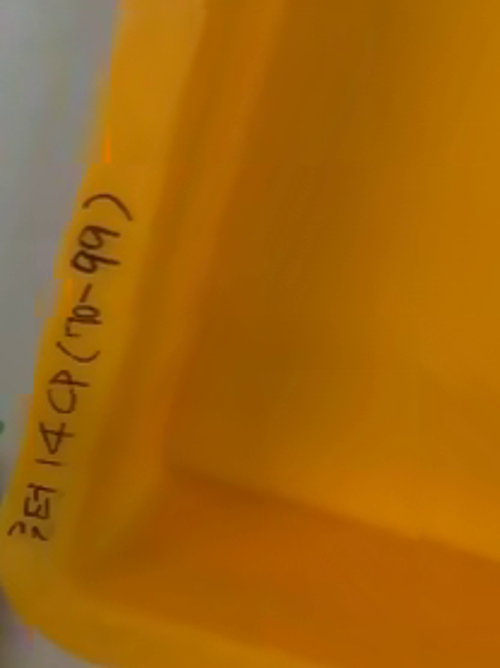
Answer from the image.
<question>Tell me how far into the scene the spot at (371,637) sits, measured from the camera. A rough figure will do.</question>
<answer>Relative to the camera, the spot at (371,637) sits at a depth of 0.22 m.</answer>
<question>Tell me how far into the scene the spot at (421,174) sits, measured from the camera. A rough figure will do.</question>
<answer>Relative to the camera, the spot at (421,174) sits at a depth of 0.24 m.</answer>
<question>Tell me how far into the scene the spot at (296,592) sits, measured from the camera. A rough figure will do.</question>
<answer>Relative to the camera, the spot at (296,592) sits at a depth of 0.23 m.</answer>
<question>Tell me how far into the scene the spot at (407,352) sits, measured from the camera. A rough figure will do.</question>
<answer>Relative to the camera, the spot at (407,352) sits at a depth of 0.25 m.</answer>
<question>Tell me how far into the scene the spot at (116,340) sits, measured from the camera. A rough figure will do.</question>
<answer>Relative to the camera, the spot at (116,340) sits at a depth of 0.19 m.</answer>
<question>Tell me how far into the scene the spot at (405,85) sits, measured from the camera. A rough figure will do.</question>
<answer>Relative to the camera, the spot at (405,85) sits at a depth of 0.24 m.</answer>
